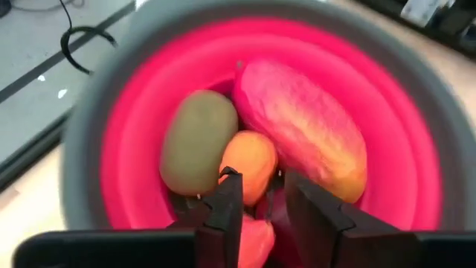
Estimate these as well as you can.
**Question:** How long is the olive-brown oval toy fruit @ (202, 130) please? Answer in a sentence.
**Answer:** That's around 69 millimetres.

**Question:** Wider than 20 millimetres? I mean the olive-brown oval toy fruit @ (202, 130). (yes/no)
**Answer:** yes

